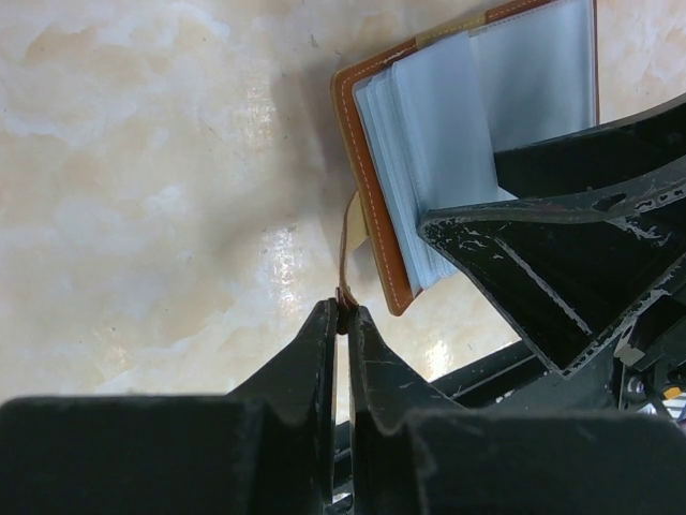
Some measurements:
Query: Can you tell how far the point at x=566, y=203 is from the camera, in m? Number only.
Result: 0.145
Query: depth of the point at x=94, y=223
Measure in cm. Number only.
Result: 15.6
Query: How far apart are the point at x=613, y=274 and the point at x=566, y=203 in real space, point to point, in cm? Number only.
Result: 2.6
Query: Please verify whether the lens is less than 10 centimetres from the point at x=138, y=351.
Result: no
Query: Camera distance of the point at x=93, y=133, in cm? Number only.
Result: 14.9
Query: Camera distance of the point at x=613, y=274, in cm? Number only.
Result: 14.4
